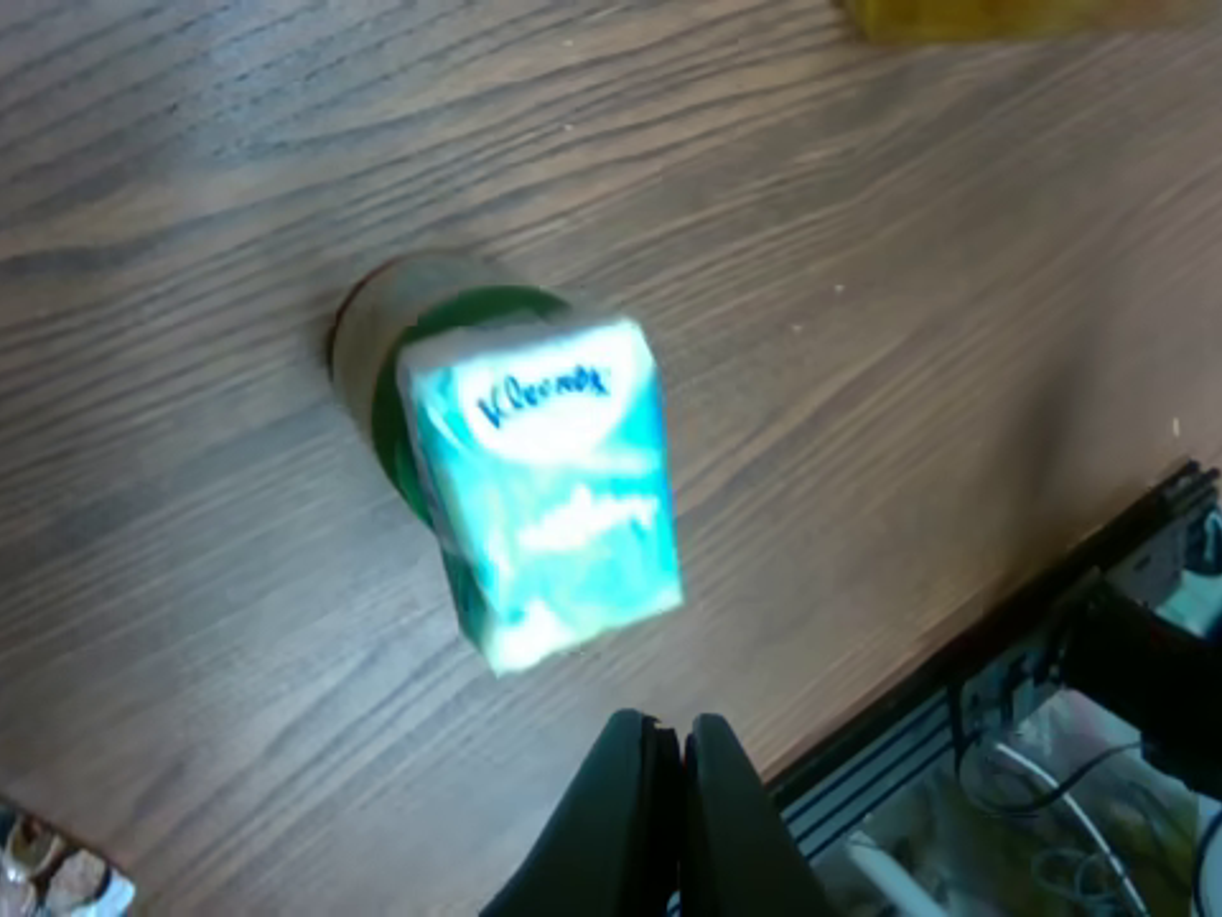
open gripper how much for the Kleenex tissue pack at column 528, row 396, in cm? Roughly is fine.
roughly 5 cm
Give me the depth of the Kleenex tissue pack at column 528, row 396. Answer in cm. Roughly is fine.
Roughly 17 cm from the viewpoint.
